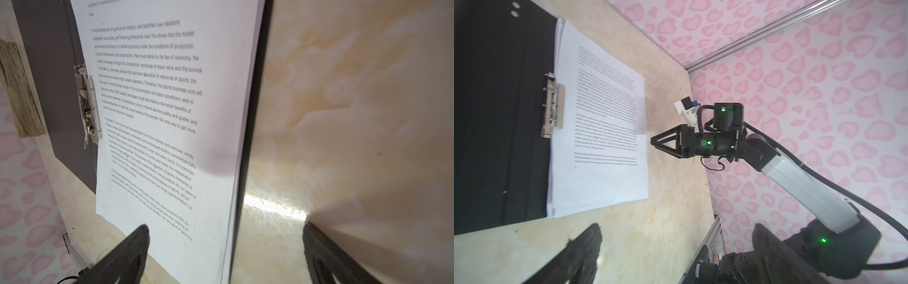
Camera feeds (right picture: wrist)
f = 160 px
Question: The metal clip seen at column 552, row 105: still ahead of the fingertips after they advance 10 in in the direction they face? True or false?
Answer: false

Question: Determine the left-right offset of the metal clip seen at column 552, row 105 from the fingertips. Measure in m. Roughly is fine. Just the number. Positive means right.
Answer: -0.19

